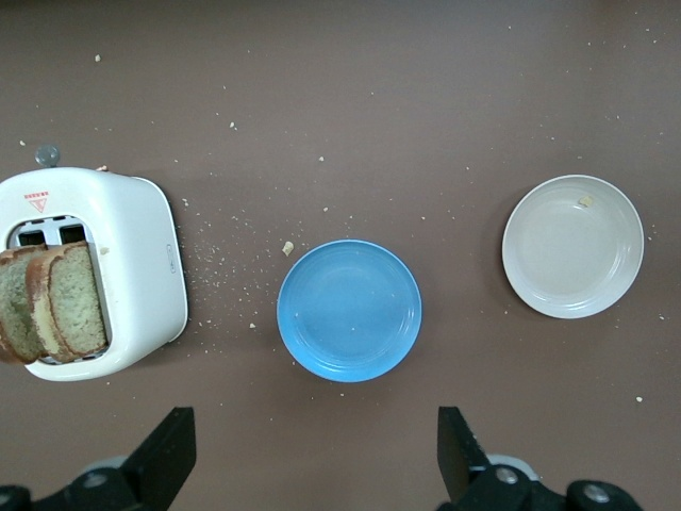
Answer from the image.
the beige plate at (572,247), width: About 19.3 cm across.
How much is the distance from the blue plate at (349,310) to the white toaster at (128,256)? That's roughly 28.8 cm.
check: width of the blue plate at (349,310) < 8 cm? nope
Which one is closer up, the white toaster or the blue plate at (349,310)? The white toaster.
